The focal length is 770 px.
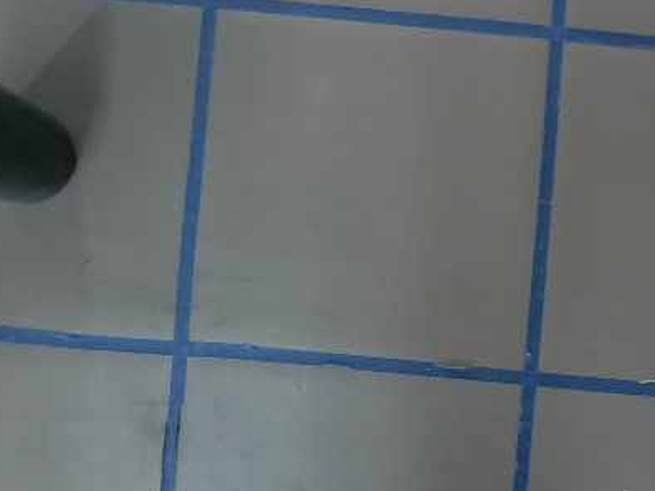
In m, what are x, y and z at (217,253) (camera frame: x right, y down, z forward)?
(-0.076, 0.006, 0.529)

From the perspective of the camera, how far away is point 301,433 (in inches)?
20.60

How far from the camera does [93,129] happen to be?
1.753ft

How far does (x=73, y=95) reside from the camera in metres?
0.535

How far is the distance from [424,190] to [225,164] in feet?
0.453

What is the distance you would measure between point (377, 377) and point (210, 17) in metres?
0.274

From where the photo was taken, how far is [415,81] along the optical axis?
529 mm

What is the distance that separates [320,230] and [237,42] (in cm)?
14.2

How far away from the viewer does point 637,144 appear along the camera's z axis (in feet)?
1.720

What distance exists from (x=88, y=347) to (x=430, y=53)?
12.24 inches

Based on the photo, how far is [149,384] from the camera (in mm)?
527

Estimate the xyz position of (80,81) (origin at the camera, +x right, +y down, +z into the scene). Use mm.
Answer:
(-170, -113, 536)

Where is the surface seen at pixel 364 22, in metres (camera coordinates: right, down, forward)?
(0.026, -0.154, 0.532)

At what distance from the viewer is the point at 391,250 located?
526 millimetres

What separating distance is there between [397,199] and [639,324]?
18.8cm

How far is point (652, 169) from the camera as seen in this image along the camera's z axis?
0.523 m

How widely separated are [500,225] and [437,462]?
0.168m

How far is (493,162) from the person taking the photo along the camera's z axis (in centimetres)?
52.6
